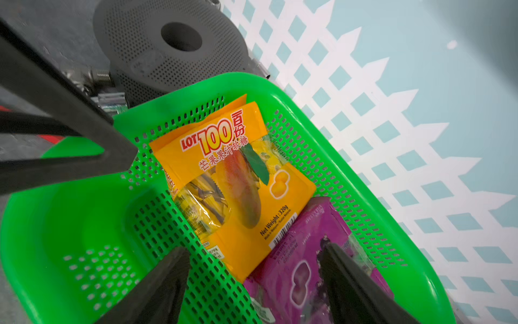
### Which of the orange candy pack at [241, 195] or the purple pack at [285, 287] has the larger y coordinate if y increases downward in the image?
the purple pack

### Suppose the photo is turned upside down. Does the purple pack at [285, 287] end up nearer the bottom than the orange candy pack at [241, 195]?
no

